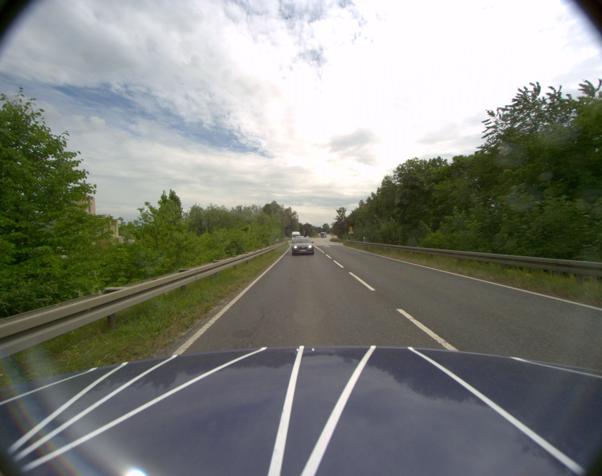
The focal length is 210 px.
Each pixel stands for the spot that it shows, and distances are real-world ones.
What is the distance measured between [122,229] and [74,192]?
2.05m

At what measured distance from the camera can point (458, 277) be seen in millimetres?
7781

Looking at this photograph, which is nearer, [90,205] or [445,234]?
[90,205]

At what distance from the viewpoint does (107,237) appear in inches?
219

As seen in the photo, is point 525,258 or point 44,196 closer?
point 44,196

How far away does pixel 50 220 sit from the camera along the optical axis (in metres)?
4.50

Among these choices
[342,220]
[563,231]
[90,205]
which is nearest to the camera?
[90,205]

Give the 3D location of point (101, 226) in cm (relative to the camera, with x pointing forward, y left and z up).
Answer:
(543, 514, 36)

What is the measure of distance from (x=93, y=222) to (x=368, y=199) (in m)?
53.2

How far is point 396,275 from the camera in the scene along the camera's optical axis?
8556 millimetres

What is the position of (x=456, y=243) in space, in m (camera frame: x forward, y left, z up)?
(10.69, -7.83, -0.14)

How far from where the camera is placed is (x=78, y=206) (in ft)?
15.7

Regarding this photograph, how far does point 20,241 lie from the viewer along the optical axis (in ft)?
14.7

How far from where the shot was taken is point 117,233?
6846mm

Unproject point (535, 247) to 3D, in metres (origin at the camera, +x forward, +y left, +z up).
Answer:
(7.98, -8.83, -0.26)

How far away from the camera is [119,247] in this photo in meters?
6.85

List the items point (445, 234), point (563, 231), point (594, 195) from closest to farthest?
point (563, 231)
point (594, 195)
point (445, 234)

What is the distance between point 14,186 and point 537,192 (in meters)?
20.3

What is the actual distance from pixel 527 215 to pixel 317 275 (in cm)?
1023

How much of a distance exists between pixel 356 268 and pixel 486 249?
599cm

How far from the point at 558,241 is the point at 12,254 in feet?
55.6

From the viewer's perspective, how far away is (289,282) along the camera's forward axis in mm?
7699
